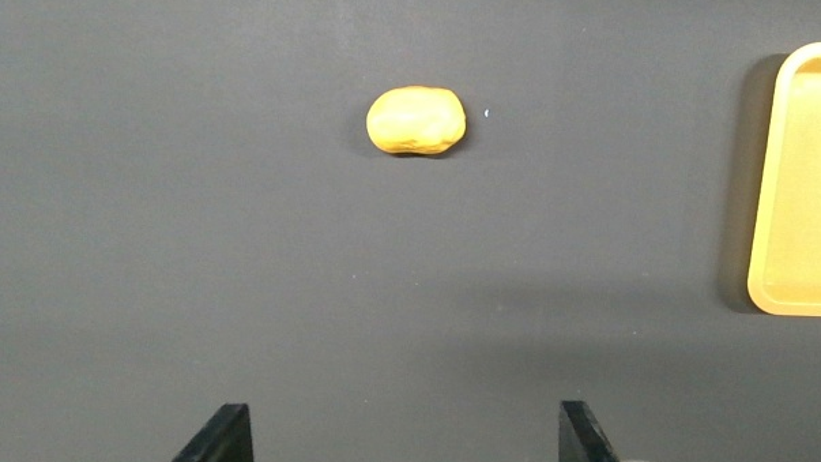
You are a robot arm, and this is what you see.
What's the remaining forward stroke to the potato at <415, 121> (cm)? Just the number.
33.5
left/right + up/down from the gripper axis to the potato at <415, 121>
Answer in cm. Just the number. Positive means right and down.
[-1.2, -14.0]
